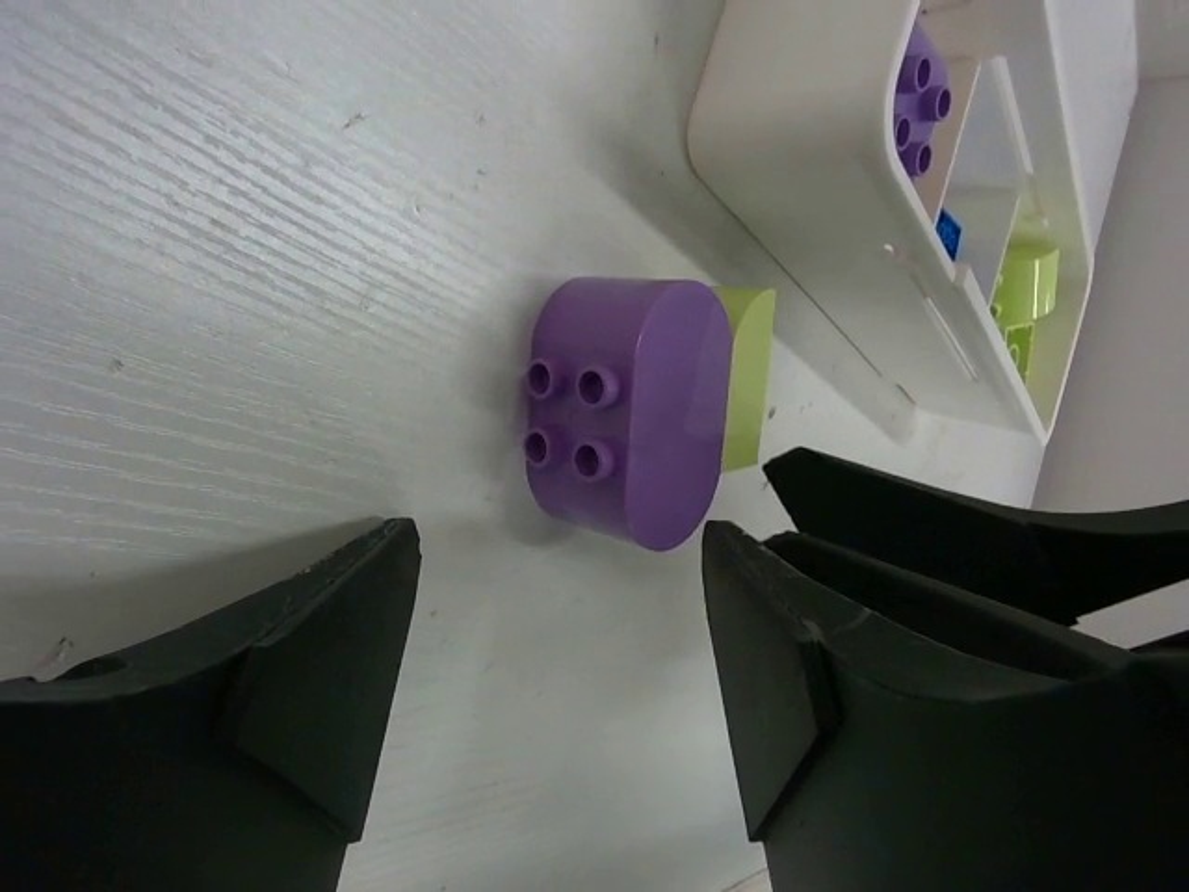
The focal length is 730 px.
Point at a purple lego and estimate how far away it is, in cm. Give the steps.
Location: (628, 370)
Endpoints: (614, 534), (636, 281)
Size in the image = √((636 - 614)² + (534 - 281)²) = 254 px
Physical size ≈ 5.6 cm
Depth = focal length · physical size / size in the image = 730 · 5.6 / 254 = 16.1 cm
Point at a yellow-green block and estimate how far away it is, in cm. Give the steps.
Location: (749, 305)
Endpoints: (745, 288), (745, 465)
Size in the image = 465 - 288 = 177 px
Physical size ≈ 4.8 cm
Depth = focal length · physical size / size in the image = 730 · 4.8 / 177 = 19.8 cm
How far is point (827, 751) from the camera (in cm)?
7.8
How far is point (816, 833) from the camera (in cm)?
8.2
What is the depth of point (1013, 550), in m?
0.193
